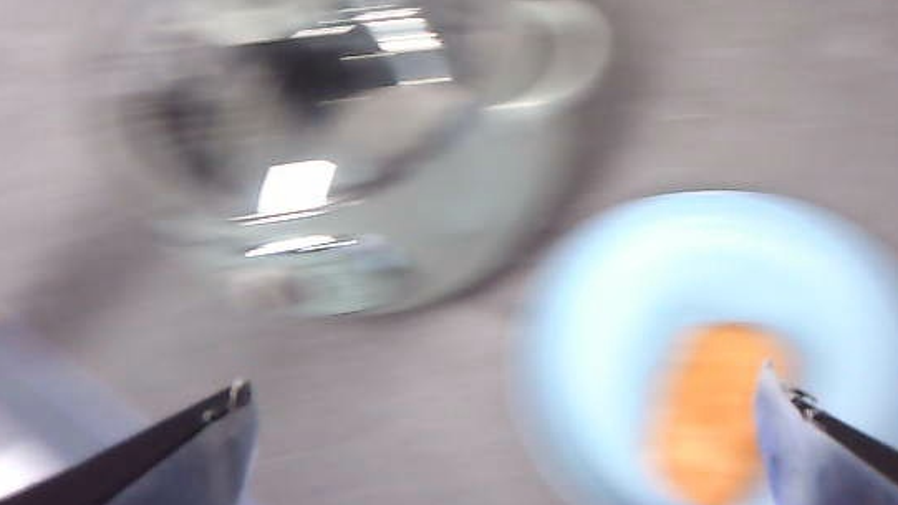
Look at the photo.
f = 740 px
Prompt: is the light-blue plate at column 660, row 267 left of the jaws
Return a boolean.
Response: False

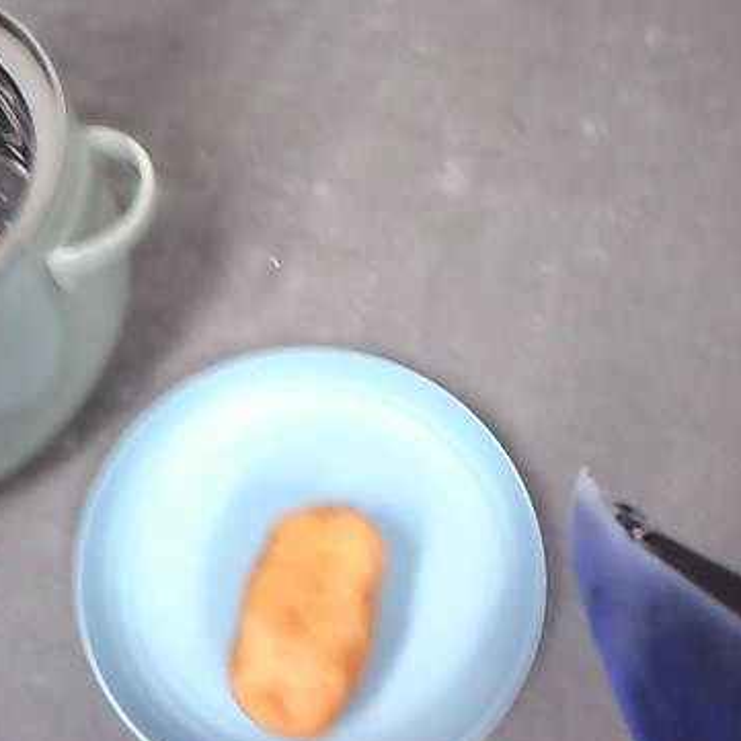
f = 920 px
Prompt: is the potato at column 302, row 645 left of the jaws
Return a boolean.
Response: False

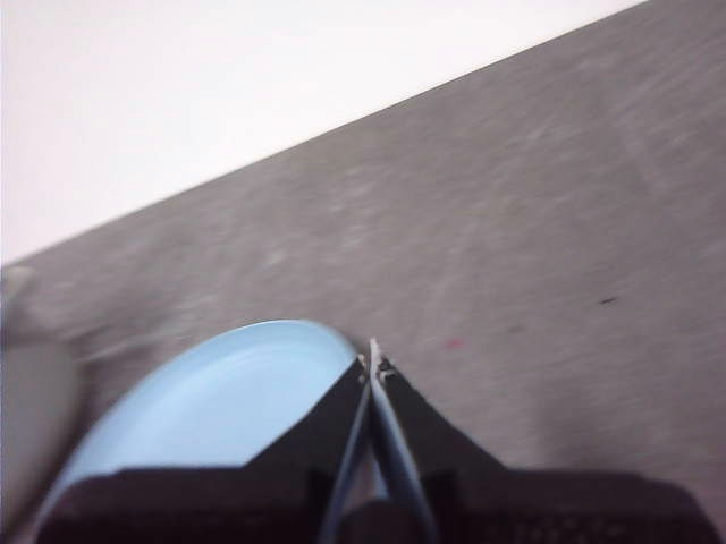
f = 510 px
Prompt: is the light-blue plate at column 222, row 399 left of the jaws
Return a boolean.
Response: True

